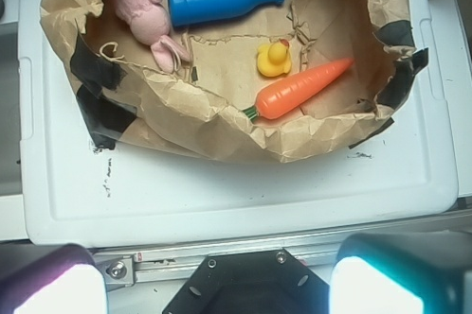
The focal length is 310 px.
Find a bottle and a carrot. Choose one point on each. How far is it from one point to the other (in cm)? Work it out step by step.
Bottle: at (225, 1), depth ≈ 27.9 cm
Carrot: at (305, 87), depth ≈ 27.9 cm
Difference across the image ≈ 10.7 cm
Depth difference = 27.9 - 27.9 = 0.0 cm
Straight-line distance = sqrt(difference across the image^2 + depth difference^2) = sqrt(10.7^2 + 0.0^2) = 10.7 cm
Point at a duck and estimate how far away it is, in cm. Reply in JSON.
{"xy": [272, 61], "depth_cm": 28.4}
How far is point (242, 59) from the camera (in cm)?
30.5
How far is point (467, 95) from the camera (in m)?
0.295
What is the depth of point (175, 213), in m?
0.290
